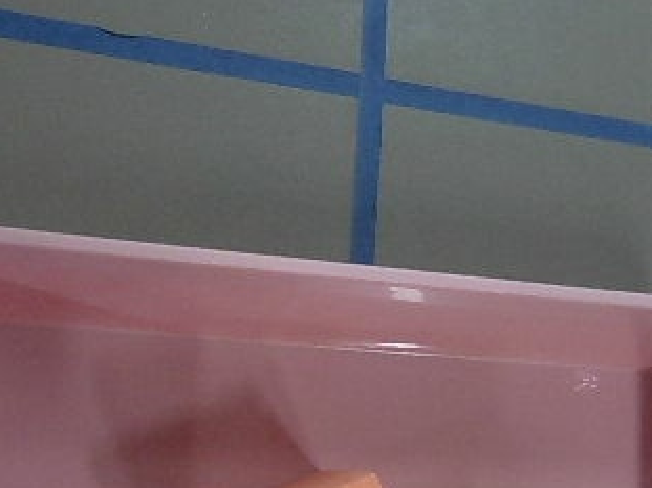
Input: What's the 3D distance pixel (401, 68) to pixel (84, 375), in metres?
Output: 0.171 metres
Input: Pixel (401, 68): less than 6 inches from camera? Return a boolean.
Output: false
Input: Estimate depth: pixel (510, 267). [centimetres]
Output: 39.0 centimetres
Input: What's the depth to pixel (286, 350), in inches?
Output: 14.0 inches
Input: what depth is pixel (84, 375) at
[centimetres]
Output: 33.4 centimetres
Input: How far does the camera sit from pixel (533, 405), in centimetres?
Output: 37.8 centimetres
